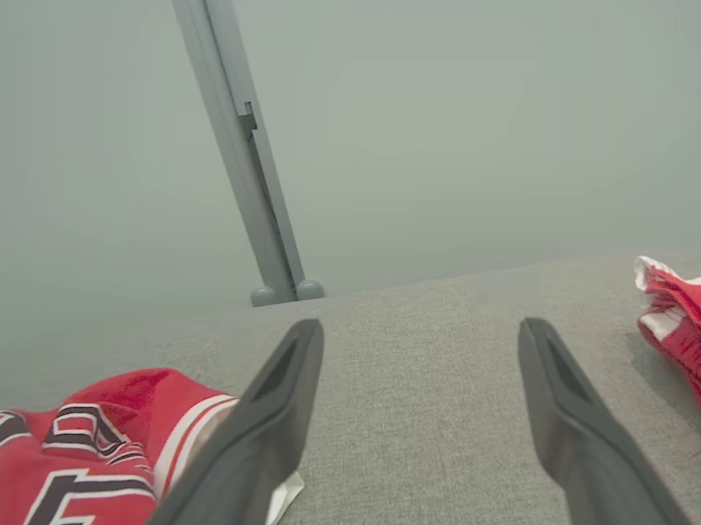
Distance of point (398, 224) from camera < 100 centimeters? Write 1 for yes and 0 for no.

1

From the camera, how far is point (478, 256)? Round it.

73 centimeters, roughly.

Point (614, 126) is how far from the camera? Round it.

The camera is 64 centimeters from point (614, 126).

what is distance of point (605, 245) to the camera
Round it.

Roughly 71 centimeters from the viewpoint.

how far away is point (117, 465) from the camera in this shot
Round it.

The depth is 18 centimeters.

